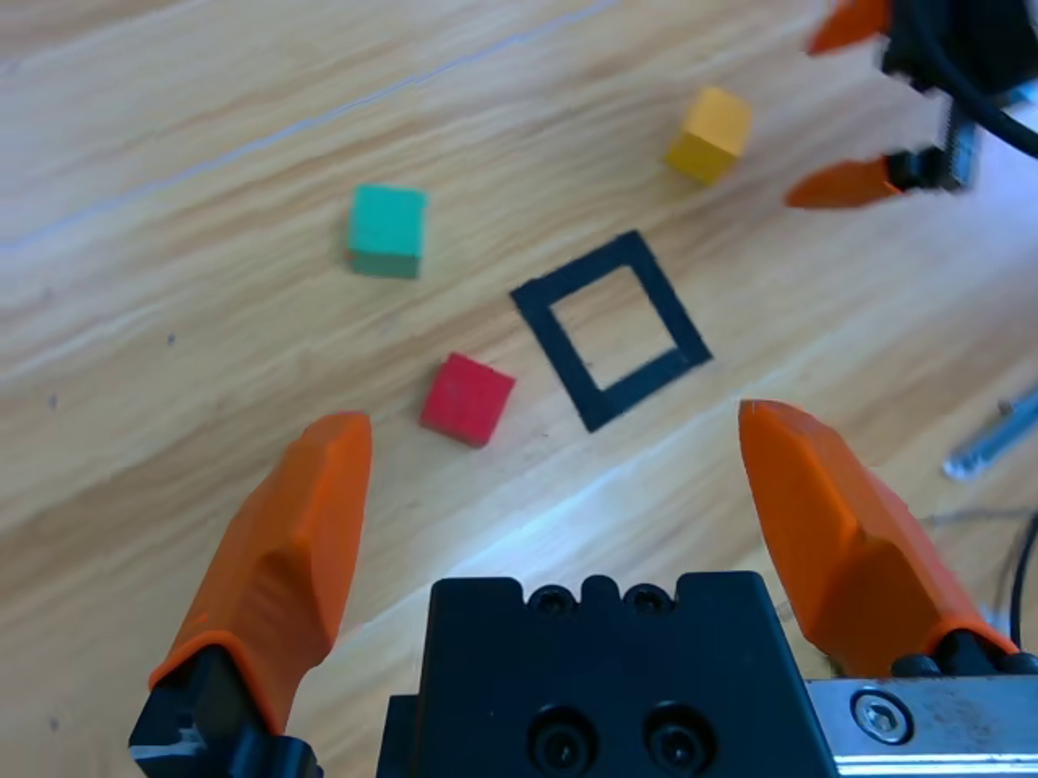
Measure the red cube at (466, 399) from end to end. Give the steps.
Physical size: about 4.3 cm
Opposite edges: (451, 437), (481, 365)
Size in pixels = sqrt((481 - 451)^2 + (437 - 365)^2) = 78 px
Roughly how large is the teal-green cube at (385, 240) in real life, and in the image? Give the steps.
Physical size: about 5.3 cm
Opposite edges: (381, 276), (392, 186)
Size in pixels = sqrt((392 - 381)^2 + (276 - 186)^2) = 91 px
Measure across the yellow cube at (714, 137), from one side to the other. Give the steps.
Physical size: about 4.3 cm
Opposite edges: (683, 122), (743, 151)
Size in pixels = sqrt((743 - 683)^2 + (151 - 122)^2) = 67 px
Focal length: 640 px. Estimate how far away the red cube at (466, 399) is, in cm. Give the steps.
Depth = focal length * physical size / size in pixels = 640 * 4.3 / 78 = 35.3 cm
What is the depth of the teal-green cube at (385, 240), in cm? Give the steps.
Depth = focal length * physical size / size in pixels = 640 * 5.3 / 91 = 37.3 cm
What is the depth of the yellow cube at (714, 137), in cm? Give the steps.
Depth = focal length * physical size / size in pixels = 640 * 4.3 / 67 = 41.1 cm
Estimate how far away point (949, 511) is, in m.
0.439
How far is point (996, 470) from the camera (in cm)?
45.2
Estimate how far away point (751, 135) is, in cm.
45.9
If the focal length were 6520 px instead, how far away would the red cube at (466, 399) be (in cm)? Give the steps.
Depth = focal length * physical size / size in pixels = 6520 * 4.3 / 78 = 359.4 cm
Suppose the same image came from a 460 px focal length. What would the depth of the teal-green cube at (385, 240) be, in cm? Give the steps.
Depth = focal length * physical size / size in pixels = 460 * 5.3 / 91 = 26.8 cm
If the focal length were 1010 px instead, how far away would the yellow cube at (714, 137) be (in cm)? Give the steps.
Depth = focal length * physical size / size in pixels = 1010 * 4.3 / 67 = 64.8 cm
